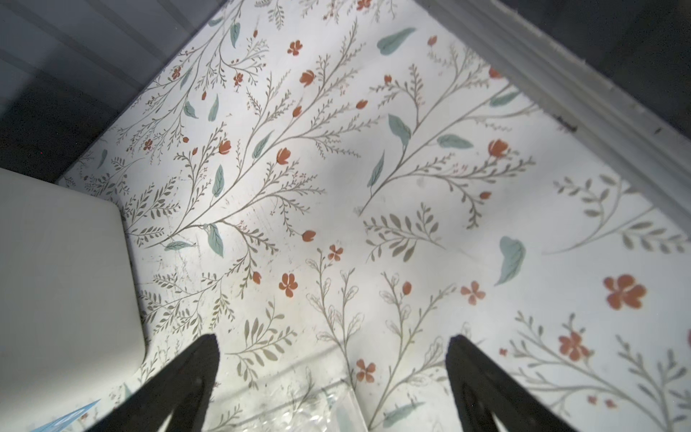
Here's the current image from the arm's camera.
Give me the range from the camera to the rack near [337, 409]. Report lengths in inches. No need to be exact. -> 6
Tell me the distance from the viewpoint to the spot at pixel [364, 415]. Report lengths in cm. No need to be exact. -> 15
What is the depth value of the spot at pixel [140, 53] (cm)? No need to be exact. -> 33
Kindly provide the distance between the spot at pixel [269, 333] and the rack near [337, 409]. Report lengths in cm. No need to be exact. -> 7
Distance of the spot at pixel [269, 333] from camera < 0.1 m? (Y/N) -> N.
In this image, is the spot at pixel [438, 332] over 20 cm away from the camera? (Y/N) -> N.
